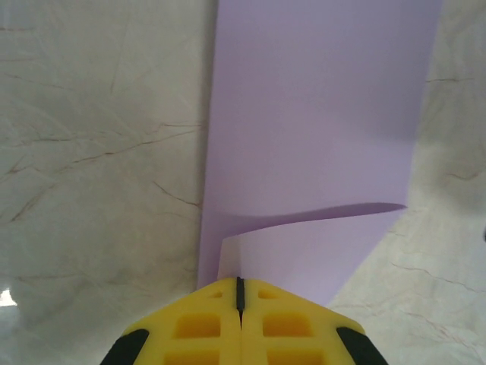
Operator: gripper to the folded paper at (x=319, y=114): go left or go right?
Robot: Right!
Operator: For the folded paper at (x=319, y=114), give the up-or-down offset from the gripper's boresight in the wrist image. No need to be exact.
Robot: Just 5 centimeters up.
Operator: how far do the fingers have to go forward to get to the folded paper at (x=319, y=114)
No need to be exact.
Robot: 4 centimeters in the pointing direction.
